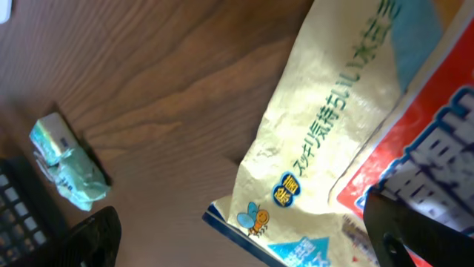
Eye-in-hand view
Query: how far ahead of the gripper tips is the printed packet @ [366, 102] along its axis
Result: 0.9 cm.
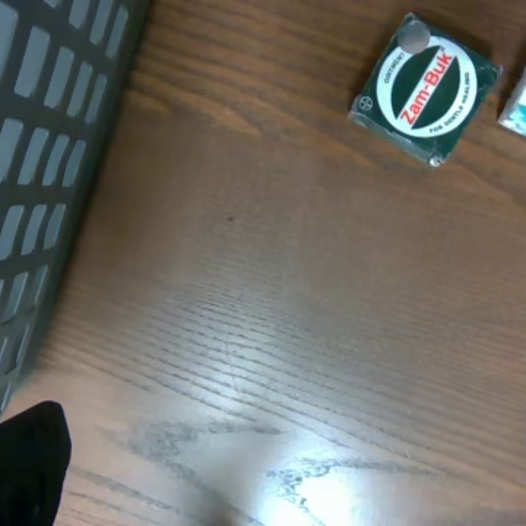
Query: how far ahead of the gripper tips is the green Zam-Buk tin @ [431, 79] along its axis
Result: 21.1 cm.
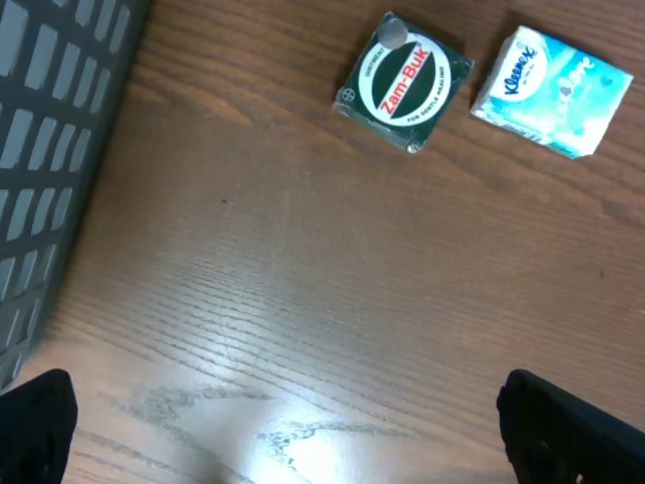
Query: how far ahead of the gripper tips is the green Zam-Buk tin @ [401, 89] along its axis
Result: 20.8 cm.
